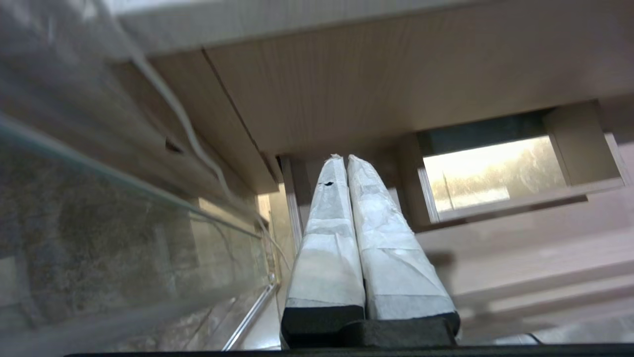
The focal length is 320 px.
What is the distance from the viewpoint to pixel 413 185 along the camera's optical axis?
665 millimetres

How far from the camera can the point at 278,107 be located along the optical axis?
0.376 m

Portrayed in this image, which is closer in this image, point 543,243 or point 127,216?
point 127,216

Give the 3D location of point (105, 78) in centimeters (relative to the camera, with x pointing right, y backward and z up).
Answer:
(-14.6, -22.7, 7.5)

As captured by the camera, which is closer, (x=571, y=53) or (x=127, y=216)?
(x=127, y=216)

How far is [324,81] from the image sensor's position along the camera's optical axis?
335 millimetres

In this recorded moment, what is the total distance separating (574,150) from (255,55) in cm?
77.5

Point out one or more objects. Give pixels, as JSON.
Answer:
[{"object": "glass panel", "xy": [99, 222]}]

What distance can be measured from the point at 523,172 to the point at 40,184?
88.4cm

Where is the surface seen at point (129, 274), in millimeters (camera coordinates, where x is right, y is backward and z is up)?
(-158, -276, -79)

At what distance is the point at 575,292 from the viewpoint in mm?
559

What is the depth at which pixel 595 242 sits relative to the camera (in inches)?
28.17

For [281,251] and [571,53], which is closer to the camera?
[571,53]

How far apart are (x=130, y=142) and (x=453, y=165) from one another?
2.296ft

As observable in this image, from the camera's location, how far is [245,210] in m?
0.711

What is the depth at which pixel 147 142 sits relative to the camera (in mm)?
307

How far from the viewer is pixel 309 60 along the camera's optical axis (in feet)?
0.957

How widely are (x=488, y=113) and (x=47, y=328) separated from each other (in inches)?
24.73
